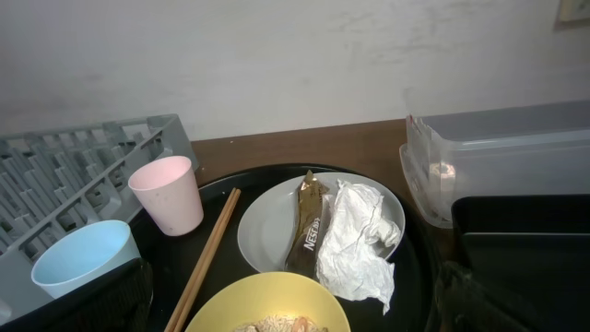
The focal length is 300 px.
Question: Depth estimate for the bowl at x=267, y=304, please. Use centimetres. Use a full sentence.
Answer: Measured from the camera, the bowl at x=267, y=304 is 26.4 centimetres away.

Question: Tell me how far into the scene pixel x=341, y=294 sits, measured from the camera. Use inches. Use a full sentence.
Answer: The distance from the camera to pixel x=341, y=294 is 10.5 inches.

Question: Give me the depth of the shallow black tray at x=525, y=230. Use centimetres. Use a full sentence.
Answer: In camera coordinates, the shallow black tray at x=525, y=230 has a depth of 29.4 centimetres.

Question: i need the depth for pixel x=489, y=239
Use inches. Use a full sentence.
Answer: From the lens, pixel x=489, y=239 is about 11.7 inches away.

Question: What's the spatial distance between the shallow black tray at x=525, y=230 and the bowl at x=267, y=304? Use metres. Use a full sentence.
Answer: Going straight from the shallow black tray at x=525, y=230 to the bowl at x=267, y=304 covers 0.262 metres.

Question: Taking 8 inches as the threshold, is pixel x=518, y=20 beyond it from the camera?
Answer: yes

